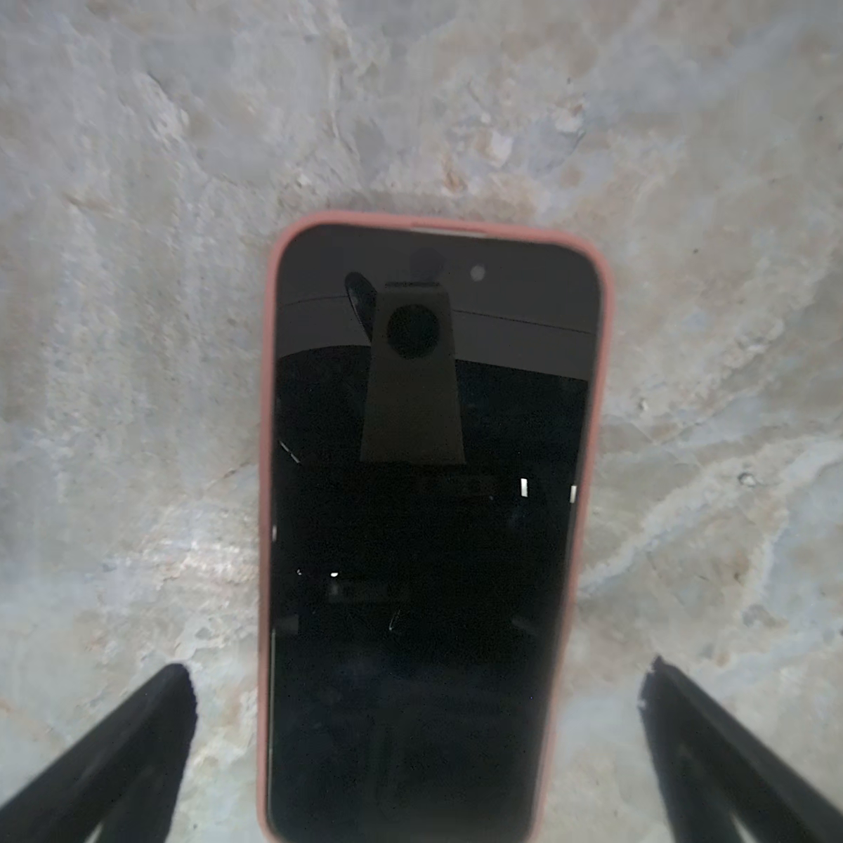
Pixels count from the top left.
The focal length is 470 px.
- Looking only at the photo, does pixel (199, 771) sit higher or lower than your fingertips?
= Lower.
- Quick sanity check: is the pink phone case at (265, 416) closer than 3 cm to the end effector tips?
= No.
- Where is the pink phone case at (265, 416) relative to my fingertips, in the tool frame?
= Left by 3.6 cm, then up by 3.7 cm, then forward by 4.2 cm.
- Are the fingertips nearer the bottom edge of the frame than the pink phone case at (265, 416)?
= Yes.
